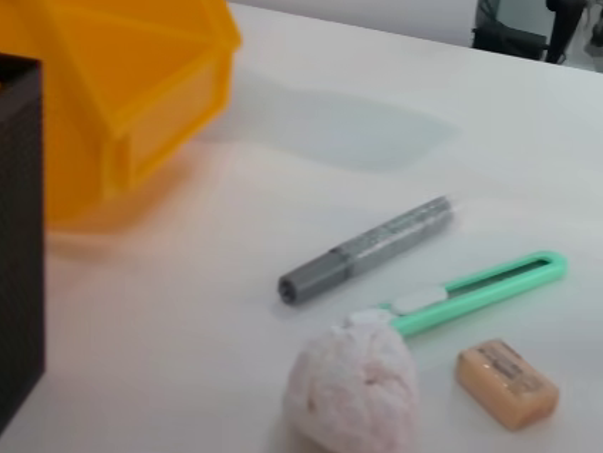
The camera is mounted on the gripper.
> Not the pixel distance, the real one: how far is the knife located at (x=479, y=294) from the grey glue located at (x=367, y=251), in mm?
About 52 mm.
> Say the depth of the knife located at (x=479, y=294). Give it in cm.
About 35.8 cm.
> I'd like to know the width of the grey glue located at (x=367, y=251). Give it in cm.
About 1.5 cm.
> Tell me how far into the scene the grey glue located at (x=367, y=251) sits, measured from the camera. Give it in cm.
About 37.2 cm.
